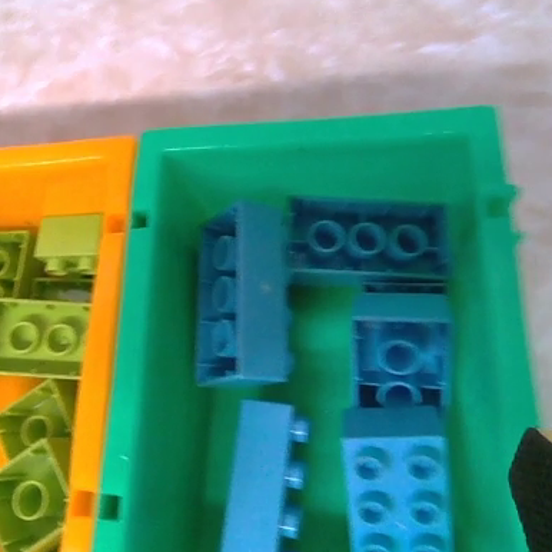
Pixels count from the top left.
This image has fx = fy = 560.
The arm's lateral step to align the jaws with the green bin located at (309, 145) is 0.9 in to the right.
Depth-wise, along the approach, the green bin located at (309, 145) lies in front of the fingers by 4.4 in.
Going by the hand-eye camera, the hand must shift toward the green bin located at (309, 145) up.
